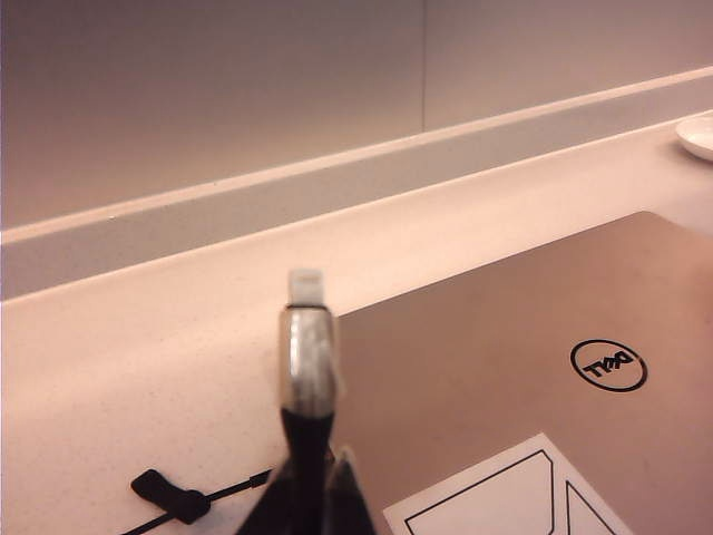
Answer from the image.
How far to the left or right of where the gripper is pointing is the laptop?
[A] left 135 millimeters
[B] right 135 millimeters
B
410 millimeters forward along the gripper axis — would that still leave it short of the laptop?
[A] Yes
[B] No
B
